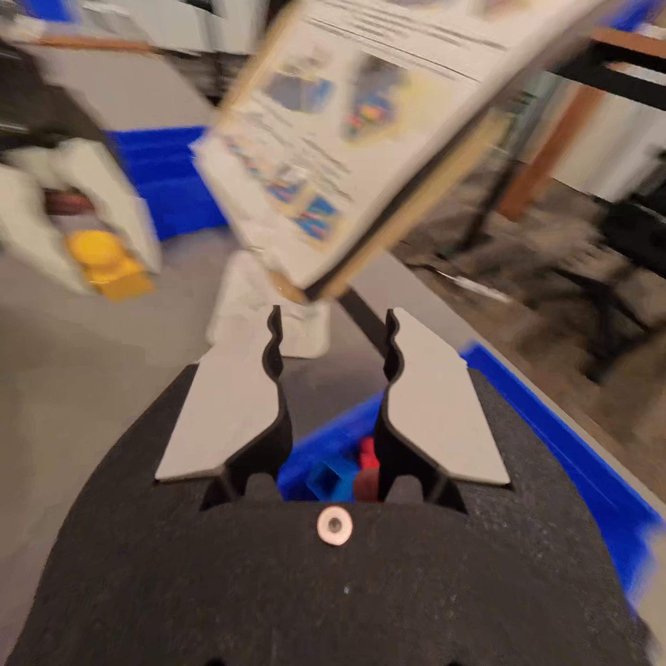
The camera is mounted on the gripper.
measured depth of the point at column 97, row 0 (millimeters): 1670
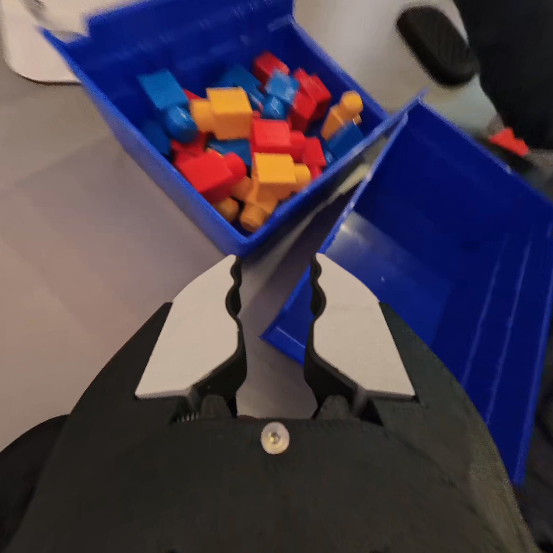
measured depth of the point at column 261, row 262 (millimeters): 270
